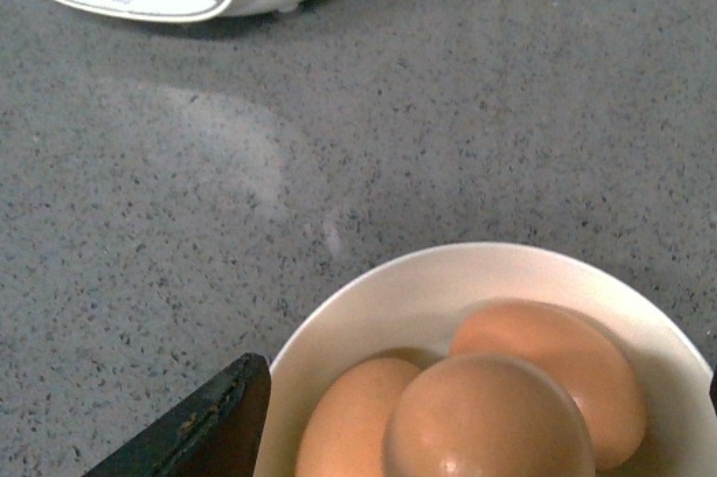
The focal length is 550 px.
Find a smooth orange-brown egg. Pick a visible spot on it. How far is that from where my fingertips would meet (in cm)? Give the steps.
Where the fingertips would meet: pixel (480, 369), depth ≈ 10.0 cm
Smooth orange-brown egg: pixel (489, 459), depth ≈ 8.9 cm
Ahead = object depth - fingertip depth = 8.9 - 10.0 = -1.1 cm
Right of the fingertips ≈ 0.1 cm
Down from the fingertips ≈ 1.3 cm
Total distance = √(ahead² + right² + down²) = √((-1.1)² + 0.1² + 1.3²) = 1.7 cm
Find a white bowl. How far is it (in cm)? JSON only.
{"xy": [431, 301], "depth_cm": 15.7}
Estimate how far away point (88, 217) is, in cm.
23.3
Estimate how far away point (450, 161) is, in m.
0.238
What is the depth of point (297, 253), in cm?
21.5
